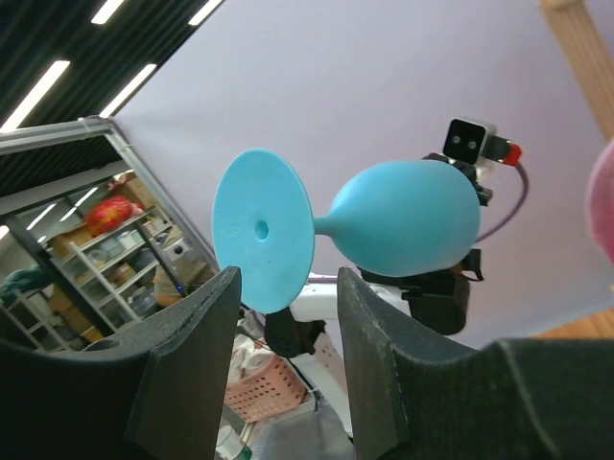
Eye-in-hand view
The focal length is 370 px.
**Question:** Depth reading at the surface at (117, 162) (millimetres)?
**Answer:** 4832 mm

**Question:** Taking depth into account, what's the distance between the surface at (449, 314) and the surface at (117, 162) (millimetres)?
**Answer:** 5199 mm

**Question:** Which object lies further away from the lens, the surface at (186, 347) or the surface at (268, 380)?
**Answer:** The surface at (268, 380)

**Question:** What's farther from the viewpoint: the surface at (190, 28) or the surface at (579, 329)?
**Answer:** The surface at (190, 28)

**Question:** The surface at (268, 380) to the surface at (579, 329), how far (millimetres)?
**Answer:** 774 mm

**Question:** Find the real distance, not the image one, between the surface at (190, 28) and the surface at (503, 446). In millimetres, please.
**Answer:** 4074 mm

